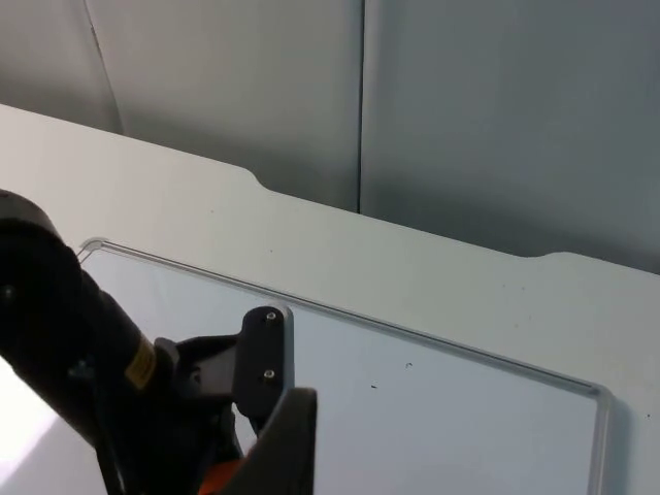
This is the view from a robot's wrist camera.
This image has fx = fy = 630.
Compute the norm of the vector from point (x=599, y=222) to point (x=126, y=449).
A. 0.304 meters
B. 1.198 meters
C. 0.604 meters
C. 0.604 meters

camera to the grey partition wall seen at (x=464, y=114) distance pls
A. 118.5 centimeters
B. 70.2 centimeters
B. 70.2 centimeters

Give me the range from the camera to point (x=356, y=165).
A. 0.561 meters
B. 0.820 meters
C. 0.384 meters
B. 0.820 meters

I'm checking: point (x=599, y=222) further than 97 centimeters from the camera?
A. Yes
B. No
B. No

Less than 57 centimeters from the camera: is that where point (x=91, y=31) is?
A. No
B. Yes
A. No

